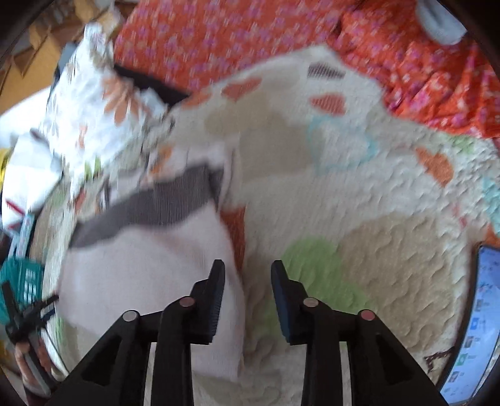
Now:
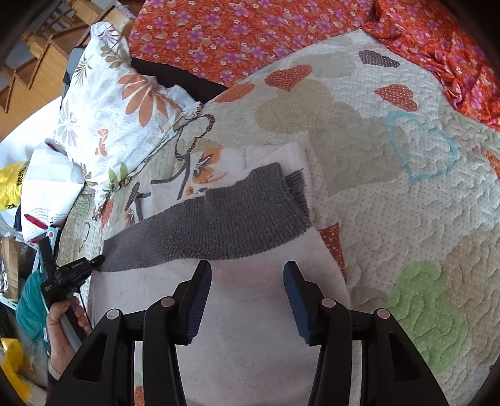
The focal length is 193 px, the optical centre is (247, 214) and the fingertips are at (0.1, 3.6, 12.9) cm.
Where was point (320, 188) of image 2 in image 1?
[237, 178]
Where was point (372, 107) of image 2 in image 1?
[301, 112]
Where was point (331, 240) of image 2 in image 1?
[237, 218]
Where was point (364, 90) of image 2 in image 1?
[299, 98]
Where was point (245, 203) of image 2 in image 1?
[177, 188]
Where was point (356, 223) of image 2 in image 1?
[259, 205]
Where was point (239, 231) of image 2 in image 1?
[170, 208]
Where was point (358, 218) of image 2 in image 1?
[262, 201]
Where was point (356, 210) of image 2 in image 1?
[261, 195]
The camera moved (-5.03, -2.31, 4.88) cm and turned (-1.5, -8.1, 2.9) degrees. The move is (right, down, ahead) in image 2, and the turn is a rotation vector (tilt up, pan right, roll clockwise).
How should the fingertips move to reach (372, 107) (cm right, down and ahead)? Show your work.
Match in image 1: (301, 112)
Lens distortion: too large to triangulate
Depth ≈ 16.6 cm
Right of the camera ≈ 14.9 cm
Down from the camera ≈ -12.8 cm
From the fingertips = (right, down, depth) - fingertips = (14.9, -12.8, 16.6) - (0.1, 3.6, 12.9) = (14.8, -16.4, 3.7) cm
Would the fingertips close on that exact spot? no
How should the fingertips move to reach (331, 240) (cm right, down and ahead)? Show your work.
Match in image 1: (237, 218)
Lens distortion: too large to triangulate
Depth ≈ 14.4 cm
Right of the camera ≈ 6.8 cm
Down from the camera ≈ 2.1 cm
From the fingertips = (right, down, depth) - fingertips = (6.8, 2.1, 14.4) - (0.1, 3.6, 12.9) = (6.7, -1.5, 1.5) cm
Would the fingertips close on that exact spot? no
